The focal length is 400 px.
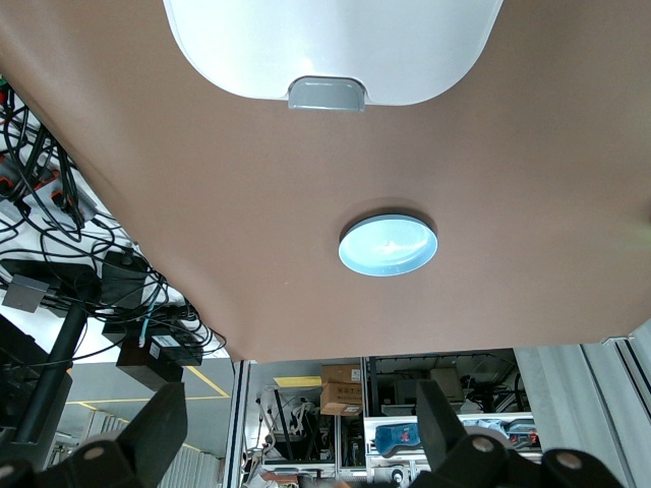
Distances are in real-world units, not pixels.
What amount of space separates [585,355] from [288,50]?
81.62 inches

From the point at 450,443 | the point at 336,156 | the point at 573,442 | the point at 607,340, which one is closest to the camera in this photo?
the point at 450,443

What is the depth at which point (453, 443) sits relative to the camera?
0.112m

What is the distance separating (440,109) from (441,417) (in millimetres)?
476

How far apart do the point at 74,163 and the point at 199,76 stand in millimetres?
269

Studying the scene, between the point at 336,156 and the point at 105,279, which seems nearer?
the point at 336,156

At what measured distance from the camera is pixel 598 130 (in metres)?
0.547

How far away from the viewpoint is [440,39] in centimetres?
29.1

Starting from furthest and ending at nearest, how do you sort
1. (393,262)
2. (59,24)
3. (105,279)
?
(105,279), (393,262), (59,24)

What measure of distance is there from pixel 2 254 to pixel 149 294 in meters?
0.285

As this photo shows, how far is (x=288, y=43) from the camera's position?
0.291 meters

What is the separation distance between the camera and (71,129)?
540 millimetres

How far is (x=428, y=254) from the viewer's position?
29.86 inches

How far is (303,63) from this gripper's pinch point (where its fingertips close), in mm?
245

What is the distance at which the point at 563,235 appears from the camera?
29.43 inches

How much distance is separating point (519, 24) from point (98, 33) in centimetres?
46.8

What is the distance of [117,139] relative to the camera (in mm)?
554

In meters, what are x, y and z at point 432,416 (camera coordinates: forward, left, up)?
(0.125, -0.034, -0.055)

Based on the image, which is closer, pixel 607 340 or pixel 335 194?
pixel 335 194

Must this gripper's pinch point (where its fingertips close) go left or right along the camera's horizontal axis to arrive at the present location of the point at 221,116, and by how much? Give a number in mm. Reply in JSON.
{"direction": "left", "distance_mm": 131}

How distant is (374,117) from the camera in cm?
52.8

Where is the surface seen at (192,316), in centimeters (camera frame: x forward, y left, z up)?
(100.6, 34.5, -18.2)

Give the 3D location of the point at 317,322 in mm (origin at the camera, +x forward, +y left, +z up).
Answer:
(1056, 26, -207)

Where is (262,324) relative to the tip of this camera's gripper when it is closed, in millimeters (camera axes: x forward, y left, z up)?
(901, 164, -155)

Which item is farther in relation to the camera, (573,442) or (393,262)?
(573,442)

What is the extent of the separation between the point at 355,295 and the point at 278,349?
0.401 metres

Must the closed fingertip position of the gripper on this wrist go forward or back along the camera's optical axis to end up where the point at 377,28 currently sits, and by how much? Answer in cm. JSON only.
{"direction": "forward", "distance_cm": 12.1}
